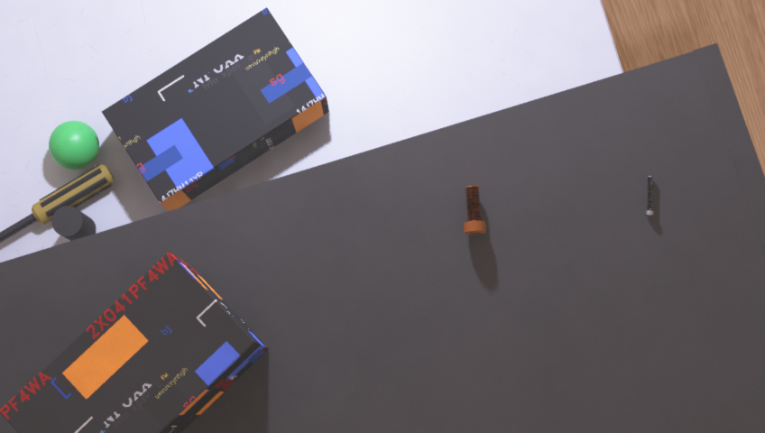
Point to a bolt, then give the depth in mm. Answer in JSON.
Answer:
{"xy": [474, 212], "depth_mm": 760}

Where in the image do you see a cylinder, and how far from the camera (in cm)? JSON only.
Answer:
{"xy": [72, 223], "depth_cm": 111.6}

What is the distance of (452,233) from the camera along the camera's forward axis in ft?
2.517

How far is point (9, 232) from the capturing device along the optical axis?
45.45 inches

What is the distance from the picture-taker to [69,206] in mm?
1118

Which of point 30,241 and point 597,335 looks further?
point 30,241

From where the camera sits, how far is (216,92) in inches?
44.30

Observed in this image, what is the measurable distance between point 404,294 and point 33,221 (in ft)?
1.662

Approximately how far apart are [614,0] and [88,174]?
1153 mm

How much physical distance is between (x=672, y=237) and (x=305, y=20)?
0.524 m

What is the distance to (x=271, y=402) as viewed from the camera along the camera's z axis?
29.67 inches

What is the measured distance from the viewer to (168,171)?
111.6 cm

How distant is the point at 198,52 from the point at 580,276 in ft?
1.596

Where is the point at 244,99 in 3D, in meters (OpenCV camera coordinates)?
(-0.116, -0.098, 1.124)

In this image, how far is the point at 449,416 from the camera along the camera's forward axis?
75.2 cm

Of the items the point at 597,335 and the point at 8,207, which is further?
the point at 8,207

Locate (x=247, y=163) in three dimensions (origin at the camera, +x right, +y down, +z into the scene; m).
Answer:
(-0.118, -0.046, 1.175)

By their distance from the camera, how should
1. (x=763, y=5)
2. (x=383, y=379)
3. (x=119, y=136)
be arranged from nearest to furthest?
(x=383, y=379), (x=119, y=136), (x=763, y=5)

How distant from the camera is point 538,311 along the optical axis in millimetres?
760
